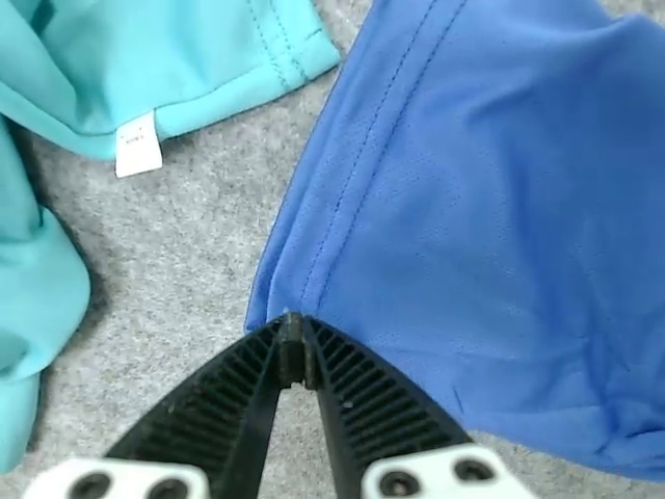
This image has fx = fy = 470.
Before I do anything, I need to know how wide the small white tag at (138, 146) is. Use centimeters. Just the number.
1.3
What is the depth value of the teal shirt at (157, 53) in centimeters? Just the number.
14.8
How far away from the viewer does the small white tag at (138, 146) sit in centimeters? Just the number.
14.3
